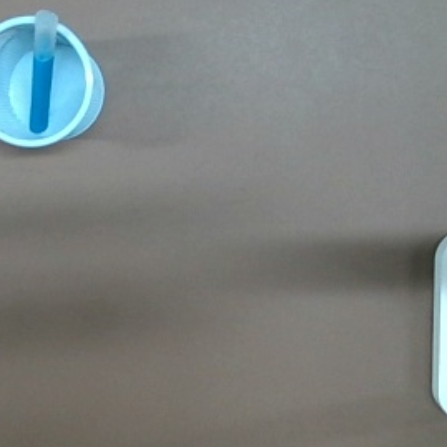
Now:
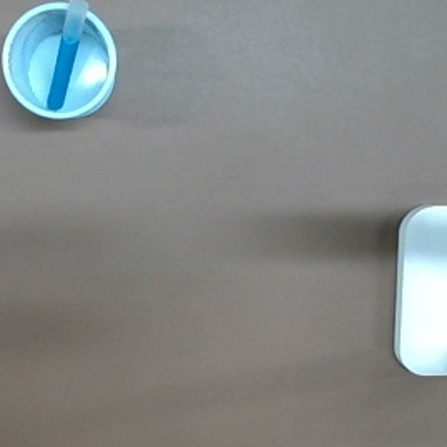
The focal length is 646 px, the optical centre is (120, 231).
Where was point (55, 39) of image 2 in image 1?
[30, 55]
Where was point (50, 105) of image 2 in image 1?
[32, 127]
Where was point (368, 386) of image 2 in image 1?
[402, 432]
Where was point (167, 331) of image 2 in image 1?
[171, 372]
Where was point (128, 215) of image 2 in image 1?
[124, 245]
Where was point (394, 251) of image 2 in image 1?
[430, 281]
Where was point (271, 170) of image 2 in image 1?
[284, 192]
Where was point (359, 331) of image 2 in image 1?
[391, 371]
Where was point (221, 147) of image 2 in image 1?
[226, 167]
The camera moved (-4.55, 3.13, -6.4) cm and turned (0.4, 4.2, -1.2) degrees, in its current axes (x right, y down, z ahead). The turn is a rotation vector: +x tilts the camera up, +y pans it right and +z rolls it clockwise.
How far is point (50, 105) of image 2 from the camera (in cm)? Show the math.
Match in image 1: (32, 127)
Lens distortion: small
With the camera's turn undone = (32, 127) rotated by (-0.4, -4.2, 1.2) degrees = (-14, 128)
Parallax in x = -14 - 50 = -64 px
Pixels from centre = -14 - 120 = -134 px
Depth = (focal length · move right - pixels from centre · move ahead) / parallax = (646 · (-4.55) - (-134) · (-6.4)) / (-64) = (-2939.3 - 857.6) / (-64) = -3796.9 / (-64) = 59.3 cm
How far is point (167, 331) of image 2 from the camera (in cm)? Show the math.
Match in image 1: (171, 372)
Lens distortion: small
With the camera's turn undone = (171, 372) rotated by (-0.4, -4.2, 1.2) degrees = (121, 377)
Parallax in x = 121 - 167 = -46 px
Pixels from centre = 121 - 120 = 1 px
Depth = (focal length · move right - pixels from centre · move ahead) / parallax = (646 · (-4.55) - 1 · (-6.4)) / (-46) = (-2939.3 - (-6.4)) / (-46) = -2932.9 / (-46) = 63.8 cm
